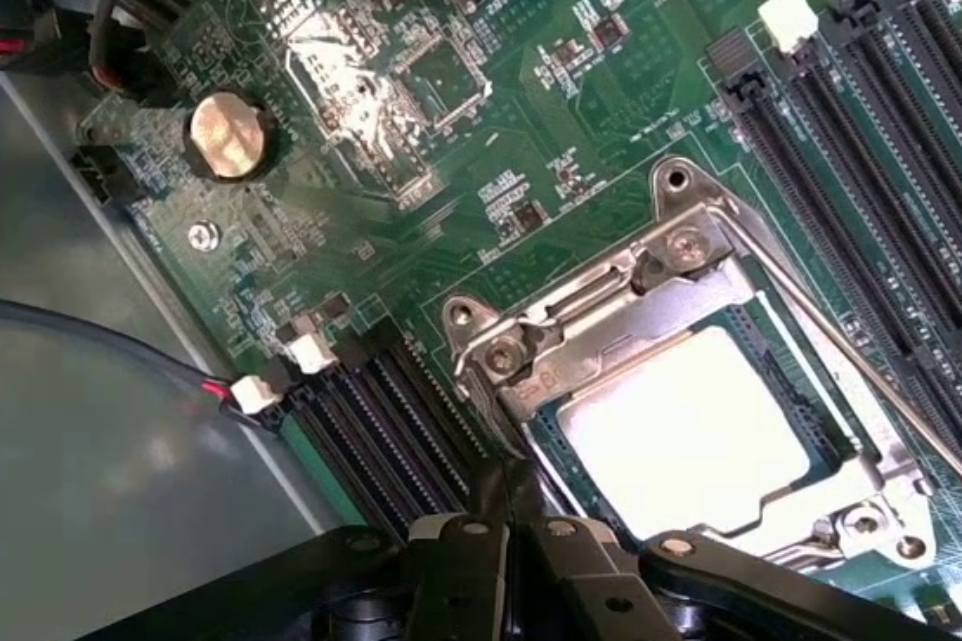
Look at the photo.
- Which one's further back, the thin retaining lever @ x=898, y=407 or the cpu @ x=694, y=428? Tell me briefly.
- The cpu, I'd say.
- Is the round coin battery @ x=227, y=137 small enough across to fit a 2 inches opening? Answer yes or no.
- yes
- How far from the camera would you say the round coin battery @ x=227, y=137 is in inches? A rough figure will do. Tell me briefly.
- Depth: 6 inches.
